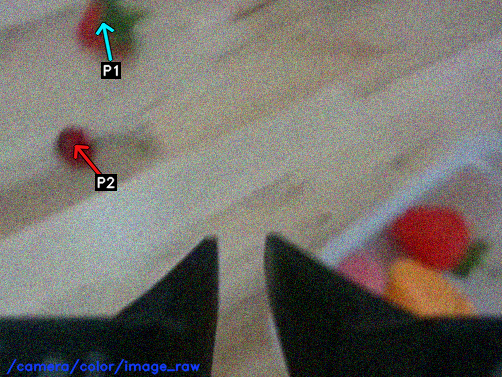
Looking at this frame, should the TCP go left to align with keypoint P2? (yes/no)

yes

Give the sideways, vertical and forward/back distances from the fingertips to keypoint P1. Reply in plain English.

Looks like 7.4 cm to the left, 8.1 cm up and 12.9 cm forward.

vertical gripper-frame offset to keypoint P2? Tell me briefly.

Around 1.4 cm up, I think.

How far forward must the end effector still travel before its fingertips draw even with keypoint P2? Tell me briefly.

Approx. 9.5 cm.

